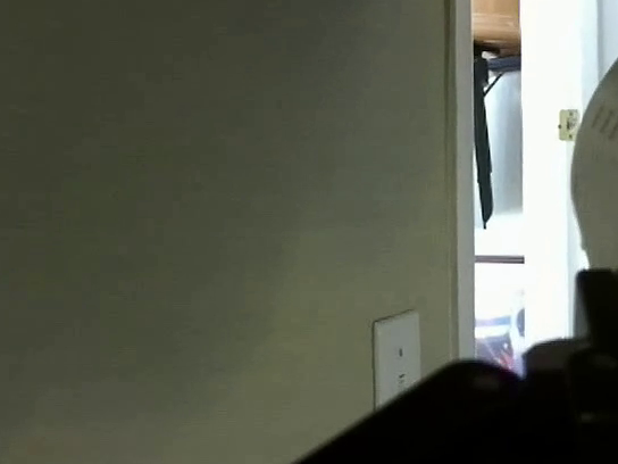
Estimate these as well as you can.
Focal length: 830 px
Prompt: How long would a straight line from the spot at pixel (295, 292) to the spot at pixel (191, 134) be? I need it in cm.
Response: It's about 13.0 cm.

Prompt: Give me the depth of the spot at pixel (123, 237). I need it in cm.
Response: The depth is 43.1 cm.

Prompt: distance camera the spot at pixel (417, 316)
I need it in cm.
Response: 66.6 cm from the camera.

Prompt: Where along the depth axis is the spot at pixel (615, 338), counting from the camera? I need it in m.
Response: Its depth is about 0.128 m.

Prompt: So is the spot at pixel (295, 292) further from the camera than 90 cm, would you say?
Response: Nope.

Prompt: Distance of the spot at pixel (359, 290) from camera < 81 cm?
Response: Yep.

